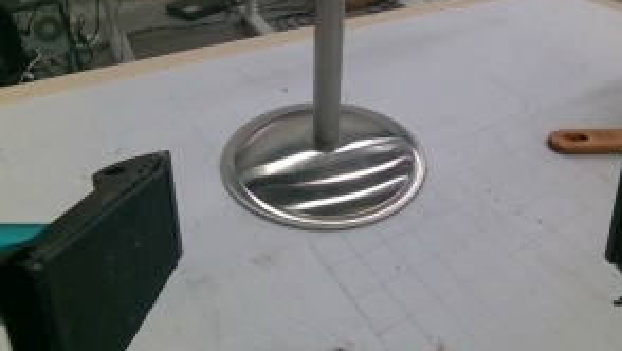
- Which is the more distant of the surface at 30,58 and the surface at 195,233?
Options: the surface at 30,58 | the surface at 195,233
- the surface at 30,58
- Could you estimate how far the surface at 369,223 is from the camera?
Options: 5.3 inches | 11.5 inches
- 11.5 inches
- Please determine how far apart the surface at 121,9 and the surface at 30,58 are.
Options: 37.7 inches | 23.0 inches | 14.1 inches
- 37.7 inches
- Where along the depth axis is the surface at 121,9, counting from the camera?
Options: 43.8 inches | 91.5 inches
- 91.5 inches
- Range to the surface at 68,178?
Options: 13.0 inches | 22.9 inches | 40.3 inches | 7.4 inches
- 13.0 inches
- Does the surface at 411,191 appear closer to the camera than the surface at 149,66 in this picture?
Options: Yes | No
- Yes
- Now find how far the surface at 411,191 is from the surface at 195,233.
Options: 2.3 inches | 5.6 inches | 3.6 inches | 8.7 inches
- 5.6 inches
